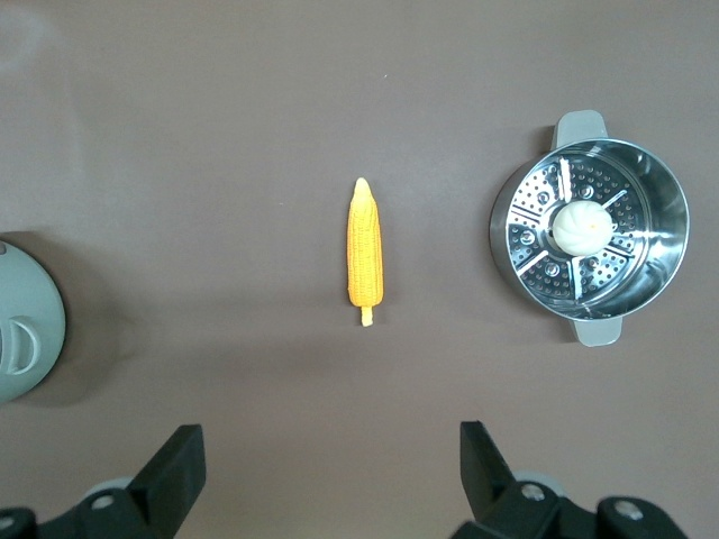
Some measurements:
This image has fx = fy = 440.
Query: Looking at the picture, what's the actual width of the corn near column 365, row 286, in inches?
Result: 1.8 inches
